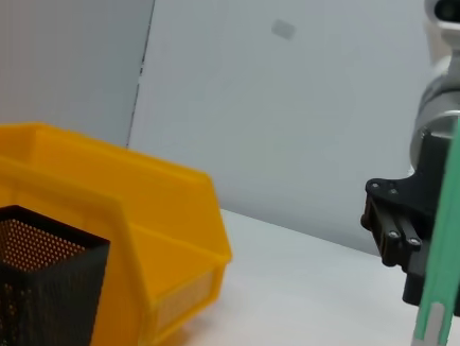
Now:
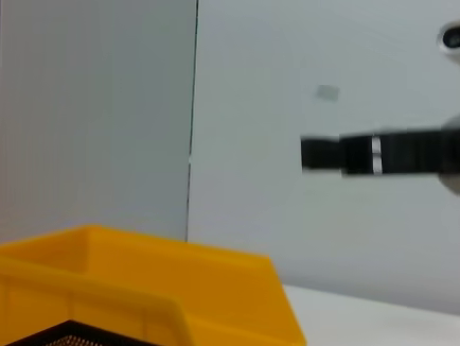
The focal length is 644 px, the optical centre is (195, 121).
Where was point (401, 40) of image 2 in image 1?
out of view
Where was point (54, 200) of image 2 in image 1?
[2, 93]
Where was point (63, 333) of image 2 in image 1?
[6, 217]
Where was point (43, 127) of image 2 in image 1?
[0, 19]
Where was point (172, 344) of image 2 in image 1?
[111, 239]
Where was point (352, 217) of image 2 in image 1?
[287, 153]
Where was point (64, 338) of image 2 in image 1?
[7, 220]
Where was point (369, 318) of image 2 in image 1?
[288, 247]
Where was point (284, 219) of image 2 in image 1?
[223, 146]
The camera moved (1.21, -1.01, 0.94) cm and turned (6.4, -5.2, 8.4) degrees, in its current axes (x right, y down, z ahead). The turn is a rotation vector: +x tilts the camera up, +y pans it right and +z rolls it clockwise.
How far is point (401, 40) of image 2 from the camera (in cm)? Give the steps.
In image 1: out of view, so can't triangulate
Estimated depth ≈ 85.7 cm
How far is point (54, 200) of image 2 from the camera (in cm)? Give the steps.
In image 1: (2, 93)
Lens distortion: small
Without the rotation = (2, 93) rotated by (-6.4, 5.2, -8.4) degrees = (67, 188)
Disparity in x = 67 - 54 = 13 px
Pixels from centre = 67 - 195 = -128 px
Depth = (focal length · move right - pixels from centre · move ahead) / disparity = (644 · 1.21 - (-128) · 0.94) / 13 = (779.24 - (-120.32)) / 13 = 899.56 / 13 = 69.2 cm
